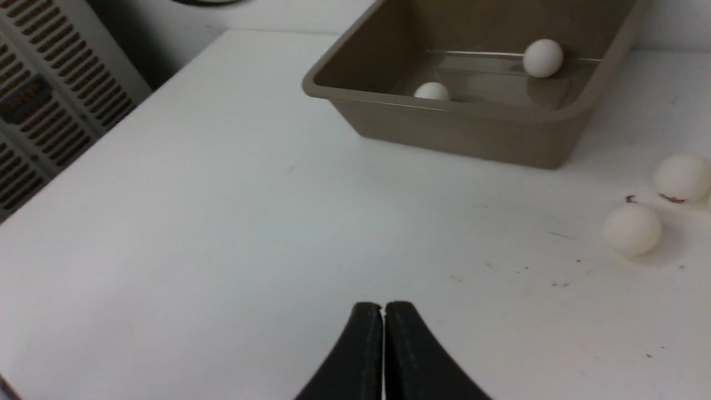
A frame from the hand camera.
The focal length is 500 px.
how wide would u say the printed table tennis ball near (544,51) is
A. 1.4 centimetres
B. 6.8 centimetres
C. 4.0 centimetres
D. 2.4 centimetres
C. 4.0 centimetres
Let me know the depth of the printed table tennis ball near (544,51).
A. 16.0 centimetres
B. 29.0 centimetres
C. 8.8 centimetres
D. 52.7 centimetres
D. 52.7 centimetres
